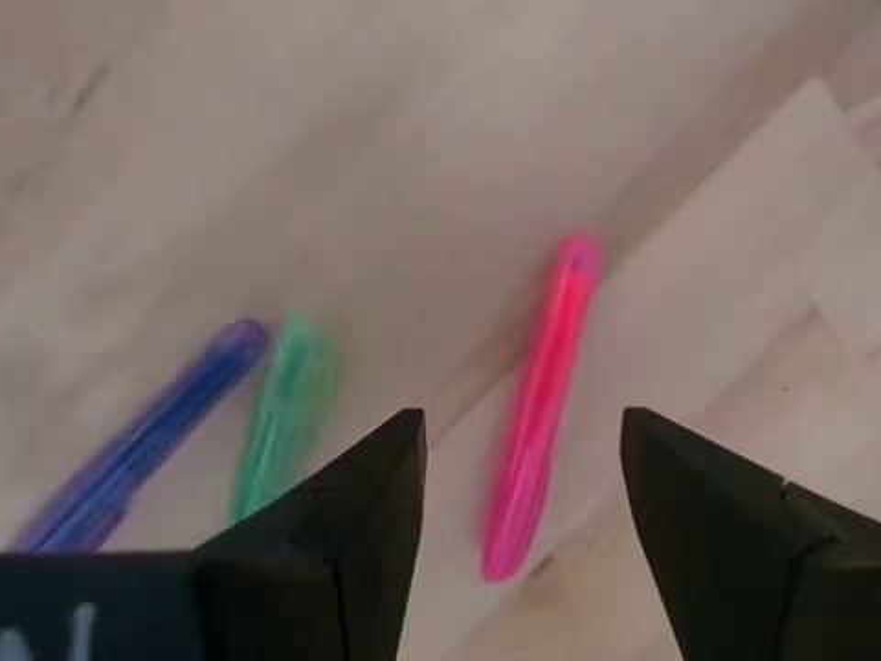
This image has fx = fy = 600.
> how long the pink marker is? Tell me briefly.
The span of the pink marker along its longest direction is 9 cm.
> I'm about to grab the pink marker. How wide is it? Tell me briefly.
Edge to edge, the pink marker spans 1 cm.
